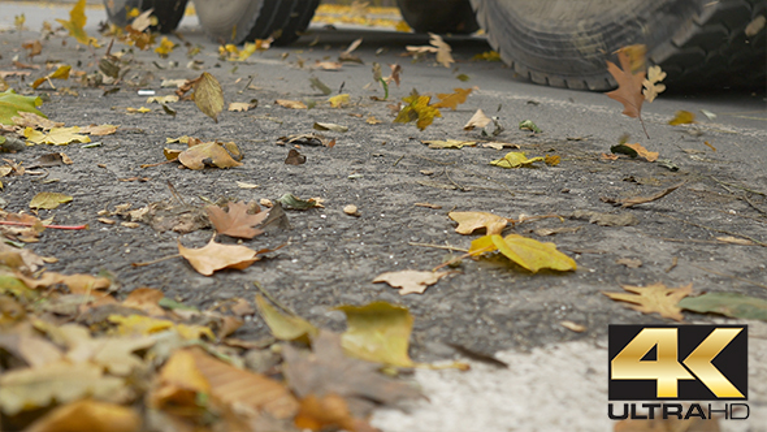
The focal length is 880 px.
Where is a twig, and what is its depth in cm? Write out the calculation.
Pixel: (441, 246)
Endpoints: (407, 242), (468, 250)
Span in the image = √((468 - 407)² + (250 - 242)²) = 62 px
Physical span ≈ 6.2 cm
Depth = focal length · physical span / span in the image = 880 · 6.2 / 62 = 88.0 cm
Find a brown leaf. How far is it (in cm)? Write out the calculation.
Pixel: (654, 298)
Endpoints: (602, 293), (690, 293)
Span in the image = 690 - 602 = 88 px
Physical span ≈ 7.8 cm
Depth = focal length · physical span / span in the image = 880 · 7.8 / 88 = 78.0 cm
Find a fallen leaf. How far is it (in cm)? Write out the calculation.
Pixel: (342, 375)
Endpoints: (284, 355), (417, 397)
Span in the image = √((417 - 284)² + (397 - 355)²) = 139 px
Physical span ≈ 10.0 cm
Depth = focal length · physical span / span in the image = 880 · 10.0 / 139 = 63.3 cm
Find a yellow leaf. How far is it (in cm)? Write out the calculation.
Pixel: (524, 253)
Endpoints: (473, 241), (576, 266)
Span in the image = √((576 - 473)² + (266 - 241)²) = 106 px
Physical span ≈ 10.0 cm
Depth = focal length · physical span / span in the image = 880 · 10.0 / 106 = 83.0 cm
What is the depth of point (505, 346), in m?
0.698
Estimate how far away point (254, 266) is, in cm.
82.9
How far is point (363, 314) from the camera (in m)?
0.700
